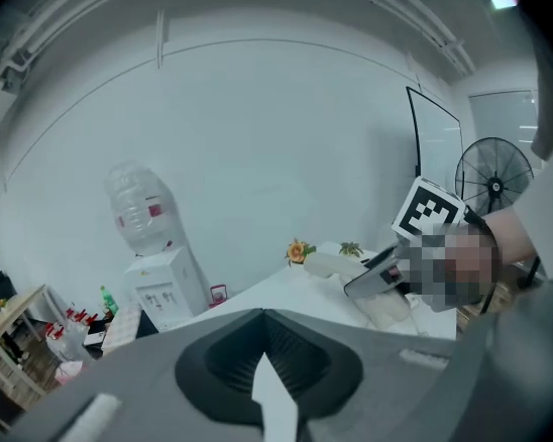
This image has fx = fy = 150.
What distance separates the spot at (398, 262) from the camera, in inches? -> 6.5 in
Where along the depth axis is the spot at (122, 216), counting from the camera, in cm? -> 52.1 cm
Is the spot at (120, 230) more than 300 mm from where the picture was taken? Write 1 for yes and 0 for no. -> 1
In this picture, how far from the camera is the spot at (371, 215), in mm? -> 1180 mm
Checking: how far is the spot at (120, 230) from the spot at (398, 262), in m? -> 0.990 m
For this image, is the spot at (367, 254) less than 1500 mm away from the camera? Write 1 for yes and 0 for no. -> 1
